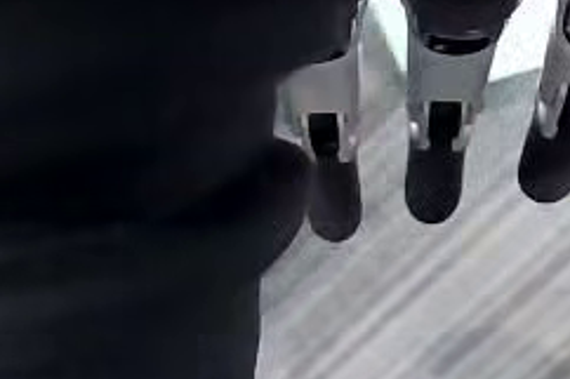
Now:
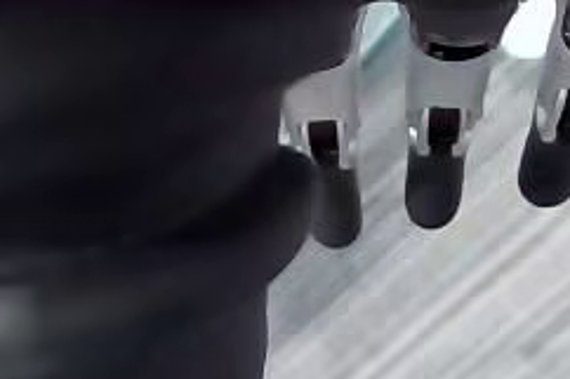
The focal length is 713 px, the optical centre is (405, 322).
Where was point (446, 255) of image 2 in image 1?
[362, 281]
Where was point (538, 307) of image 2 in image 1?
[447, 329]
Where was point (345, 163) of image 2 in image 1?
on the gripper
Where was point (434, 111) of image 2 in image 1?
on the gripper
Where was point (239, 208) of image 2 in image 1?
on the gripper
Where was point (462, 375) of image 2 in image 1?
out of view
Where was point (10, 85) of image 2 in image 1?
on the gripper
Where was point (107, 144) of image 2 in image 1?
on the gripper
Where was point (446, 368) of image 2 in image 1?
out of view
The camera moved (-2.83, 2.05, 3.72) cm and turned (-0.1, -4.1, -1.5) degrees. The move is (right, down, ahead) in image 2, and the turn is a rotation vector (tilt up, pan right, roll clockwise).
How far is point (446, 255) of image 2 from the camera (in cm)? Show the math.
In image 1: (362, 281)
Lens distortion: small
Without the rotation = (362, 281) rotated by (0.1, 4.1, 1.5) degrees = (414, 279)
Parallax in x = 414 - 446 = -32 px
Pixels from centre = 414 - 405 = 9 px
Depth = (focal length * move right - pixels from centre * move ahead) / parallax = (713 * (-2.83) - 9 * 3.72) / (-32) = (-2017.79 - 33.48) / (-32) = -2051.27 / (-32) = 64.1 cm
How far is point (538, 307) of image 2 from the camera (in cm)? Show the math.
In image 1: (447, 329)
Lens distortion: small
Without the rotation = (447, 329) rotated by (0.1, 4.1, 1.5) degrees = (498, 330)
Parallax in x = 498 - 538 = -40 px
Pixels from centre = 498 - 405 = 93 px
Depth = (focal length * move right - pixels from centre * move ahead) / parallax = (713 * (-2.83) - 93 * 3.72) / (-40) = (-2017.79 - 345.96) / (-40) = -2363.75 / (-40) = 59.1 cm
